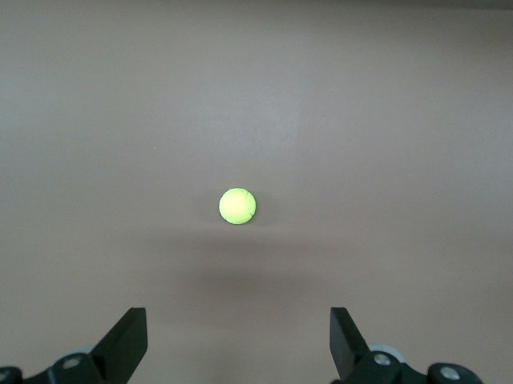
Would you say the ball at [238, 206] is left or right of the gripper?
Left
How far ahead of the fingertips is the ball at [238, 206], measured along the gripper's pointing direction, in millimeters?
388 millimeters
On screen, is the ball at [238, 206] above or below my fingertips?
Above
